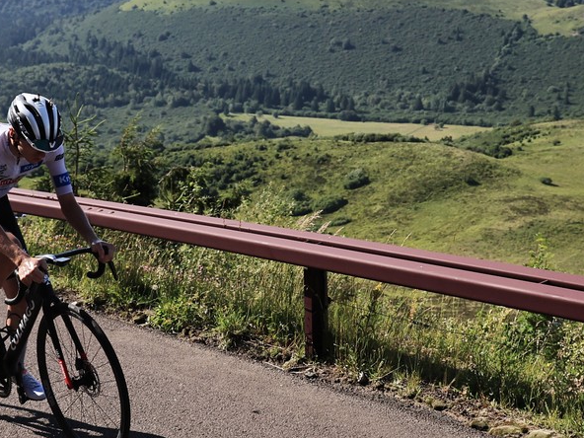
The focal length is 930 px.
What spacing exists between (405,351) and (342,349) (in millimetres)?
420

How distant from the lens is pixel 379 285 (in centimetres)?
748

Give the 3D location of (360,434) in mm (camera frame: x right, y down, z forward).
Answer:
(374, 1206, 5408)

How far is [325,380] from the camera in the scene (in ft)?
20.4

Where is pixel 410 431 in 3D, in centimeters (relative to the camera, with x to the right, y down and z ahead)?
(66, 119, 545)

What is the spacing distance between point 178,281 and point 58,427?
7.48 ft

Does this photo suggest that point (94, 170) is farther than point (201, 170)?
No

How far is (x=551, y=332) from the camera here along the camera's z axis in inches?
276

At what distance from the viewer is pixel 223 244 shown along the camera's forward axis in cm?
703

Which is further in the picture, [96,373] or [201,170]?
[201,170]

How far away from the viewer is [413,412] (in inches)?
225

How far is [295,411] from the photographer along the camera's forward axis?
18.7 ft

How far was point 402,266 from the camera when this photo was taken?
6156 millimetres

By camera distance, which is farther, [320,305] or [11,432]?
[320,305]

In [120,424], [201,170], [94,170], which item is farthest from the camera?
[201,170]

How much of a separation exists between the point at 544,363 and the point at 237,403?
2.10 meters

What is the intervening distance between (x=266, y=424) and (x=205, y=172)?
14.8 m

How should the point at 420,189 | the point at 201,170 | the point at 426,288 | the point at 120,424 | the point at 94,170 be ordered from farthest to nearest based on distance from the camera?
1. the point at 420,189
2. the point at 201,170
3. the point at 94,170
4. the point at 426,288
5. the point at 120,424

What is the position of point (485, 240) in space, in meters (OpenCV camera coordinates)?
(13.49, 1.39, 67.08)

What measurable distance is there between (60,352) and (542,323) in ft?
12.1

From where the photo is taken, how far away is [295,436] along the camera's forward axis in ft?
17.6

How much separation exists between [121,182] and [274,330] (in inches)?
424

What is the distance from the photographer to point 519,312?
743 centimetres
